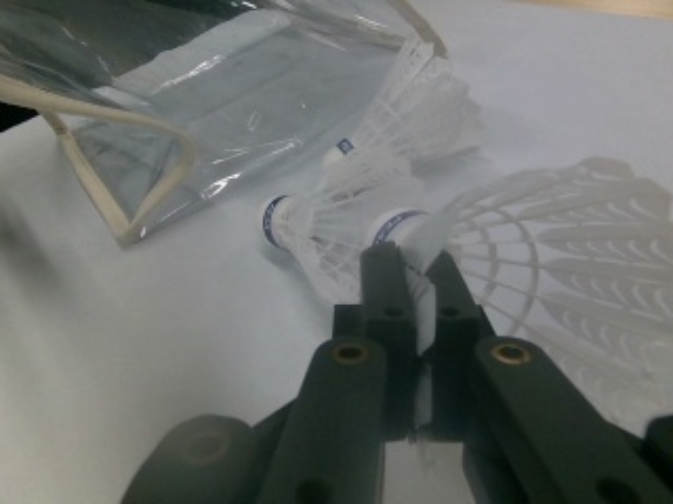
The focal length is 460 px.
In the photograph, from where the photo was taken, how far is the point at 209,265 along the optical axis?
0.233 m

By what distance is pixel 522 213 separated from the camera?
0.147 metres

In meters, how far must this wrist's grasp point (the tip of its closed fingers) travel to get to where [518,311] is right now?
0.049

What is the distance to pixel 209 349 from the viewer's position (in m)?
0.196

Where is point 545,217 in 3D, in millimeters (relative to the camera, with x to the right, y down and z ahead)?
(69, -11, 148)

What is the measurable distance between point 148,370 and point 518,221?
6.28 inches

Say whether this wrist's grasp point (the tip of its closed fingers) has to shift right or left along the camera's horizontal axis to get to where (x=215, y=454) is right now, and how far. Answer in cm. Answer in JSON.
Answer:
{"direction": "left", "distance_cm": 2.9}

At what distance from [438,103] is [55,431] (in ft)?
0.702

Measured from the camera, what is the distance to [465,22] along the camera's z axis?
13.77 inches

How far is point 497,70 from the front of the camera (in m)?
0.288

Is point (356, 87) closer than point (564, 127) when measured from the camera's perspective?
No

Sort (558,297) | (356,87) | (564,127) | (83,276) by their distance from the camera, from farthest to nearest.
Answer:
(356,87) → (83,276) → (564,127) → (558,297)

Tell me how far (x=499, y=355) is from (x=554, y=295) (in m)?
0.078

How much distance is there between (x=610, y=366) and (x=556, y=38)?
25.7 cm

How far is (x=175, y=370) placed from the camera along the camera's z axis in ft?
0.634

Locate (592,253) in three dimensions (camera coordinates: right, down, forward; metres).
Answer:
(0.078, 0.000, 0.135)

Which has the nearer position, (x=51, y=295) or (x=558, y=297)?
(x=558, y=297)

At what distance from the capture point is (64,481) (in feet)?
0.566

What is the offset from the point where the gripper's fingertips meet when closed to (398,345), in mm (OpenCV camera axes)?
(-4, 10, -34)

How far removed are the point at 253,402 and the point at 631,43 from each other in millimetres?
296

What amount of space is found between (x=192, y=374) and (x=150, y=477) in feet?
0.479

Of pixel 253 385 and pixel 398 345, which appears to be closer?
pixel 398 345

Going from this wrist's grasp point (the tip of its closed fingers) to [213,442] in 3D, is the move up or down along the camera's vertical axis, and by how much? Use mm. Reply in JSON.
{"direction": "down", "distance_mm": 17}

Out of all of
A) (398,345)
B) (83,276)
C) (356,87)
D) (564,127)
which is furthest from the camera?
(356,87)

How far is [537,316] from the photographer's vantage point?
5.24 inches

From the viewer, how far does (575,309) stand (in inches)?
5.14

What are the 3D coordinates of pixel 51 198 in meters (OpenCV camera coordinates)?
(-0.198, -0.037, 0.327)
